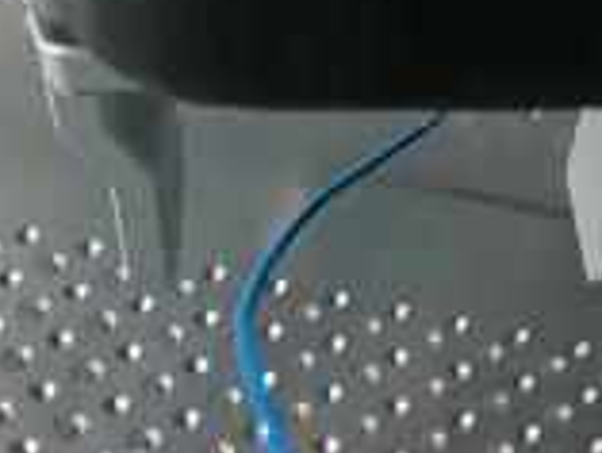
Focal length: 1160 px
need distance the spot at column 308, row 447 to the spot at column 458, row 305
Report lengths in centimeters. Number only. 8.3
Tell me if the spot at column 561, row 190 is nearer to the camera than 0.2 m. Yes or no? No.
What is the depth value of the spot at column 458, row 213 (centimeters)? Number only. 41.8
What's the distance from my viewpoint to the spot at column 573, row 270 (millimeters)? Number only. 406
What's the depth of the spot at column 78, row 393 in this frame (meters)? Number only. 0.323
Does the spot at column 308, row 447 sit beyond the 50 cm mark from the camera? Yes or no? No.
